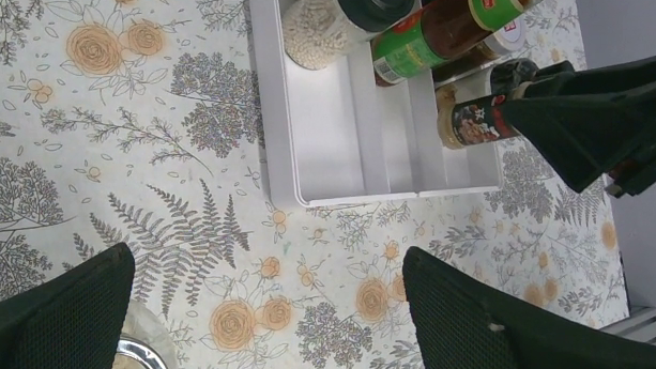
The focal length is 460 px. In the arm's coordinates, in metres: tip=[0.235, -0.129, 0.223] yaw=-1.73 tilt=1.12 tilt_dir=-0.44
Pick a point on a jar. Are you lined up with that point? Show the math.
Jar: at (354, 4)
Where the gripper would land if lowered vertically: (125, 264)
Gap right in the picture: about 0.135 m
Gap up in the picture: about 0.192 m
Picture right, in the arm's axes = (cos(yaw), sin(yaw)) = (cos(-1.73), sin(-1.73)) = (-0.159, -0.987)
Picture up, in the arm's axes = (-sin(yaw), cos(yaw)) = (0.987, -0.159)
Move = gap right * picture right + gap up * picture up = 0.135 * (-0.159, -0.987) + 0.192 * (0.987, -0.159) = (0.168, -0.164) m
New position = tip + move = (0.235, -0.129) + (0.168, -0.164) = (0.403, -0.293) m
Distance to move = sqrt(0.168^2 + (-0.164)^2) = 0.235 m
Lined up (within 0.02 m)? 0.235 >= 0.02, so no
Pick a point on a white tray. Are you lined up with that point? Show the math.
White tray: at (357, 152)
Where the gripper would land if lowered vertically: (125, 264)
Gap right in the picture: about 0.214 m
Gap up in the picture: about 0.110 m
Picture right, in the arm's axes = (cos(yaw), sin(yaw)) = (cos(-1.73), sin(-1.73)) = (-0.159, -0.987)
Picture up, in the arm's axes = (-sin(yaw), cos(yaw)) = (0.987, -0.159)
Move = gap right * picture right + gap up * picture up = 0.214 * (-0.159, -0.987) + 0.110 * (0.987, -0.159) = (0.075, -0.229) m
New position = tip + move = (0.235, -0.129) + (0.075, -0.229) = (0.310, -0.358) m
Distance to move = sqrt(0.075^2 + (-0.229)^2) = 0.241 m
Lined up (within 0.02 m)? 0.241 >= 0.02, so no
